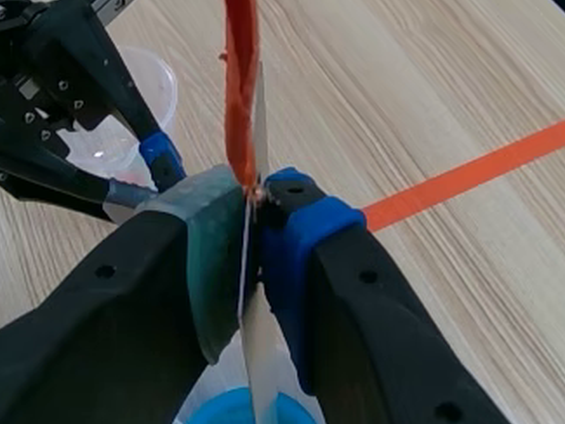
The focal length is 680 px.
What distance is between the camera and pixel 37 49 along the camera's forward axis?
0.259 m

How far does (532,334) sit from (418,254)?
0.087 m

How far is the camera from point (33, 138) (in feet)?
0.860

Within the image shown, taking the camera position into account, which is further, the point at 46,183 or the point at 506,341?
the point at 506,341

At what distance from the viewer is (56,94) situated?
10.76 inches

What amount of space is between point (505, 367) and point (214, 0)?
1.233ft

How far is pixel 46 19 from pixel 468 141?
32.6 cm

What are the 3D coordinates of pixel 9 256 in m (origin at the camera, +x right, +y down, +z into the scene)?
(-0.179, 0.029, 0.458)

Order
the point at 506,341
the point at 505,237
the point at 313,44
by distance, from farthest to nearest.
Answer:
the point at 313,44
the point at 505,237
the point at 506,341

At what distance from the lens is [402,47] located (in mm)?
542

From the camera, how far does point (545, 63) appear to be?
0.529 metres

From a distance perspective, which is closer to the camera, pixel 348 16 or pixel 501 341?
pixel 501 341

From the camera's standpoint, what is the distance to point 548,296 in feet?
1.411

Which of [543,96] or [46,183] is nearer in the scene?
[46,183]

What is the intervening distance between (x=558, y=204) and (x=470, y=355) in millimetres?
131

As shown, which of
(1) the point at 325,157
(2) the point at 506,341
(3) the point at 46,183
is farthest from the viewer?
(1) the point at 325,157

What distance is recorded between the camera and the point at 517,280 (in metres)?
0.437

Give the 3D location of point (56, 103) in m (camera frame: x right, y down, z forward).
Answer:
(-0.092, -0.044, 0.280)

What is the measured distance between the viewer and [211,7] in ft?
1.882

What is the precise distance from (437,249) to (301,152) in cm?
12.0

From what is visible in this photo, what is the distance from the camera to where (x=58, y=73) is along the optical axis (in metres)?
0.270

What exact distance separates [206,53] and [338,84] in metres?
0.110

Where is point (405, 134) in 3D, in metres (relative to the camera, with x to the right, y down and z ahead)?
(0.092, -0.057, 0.499)
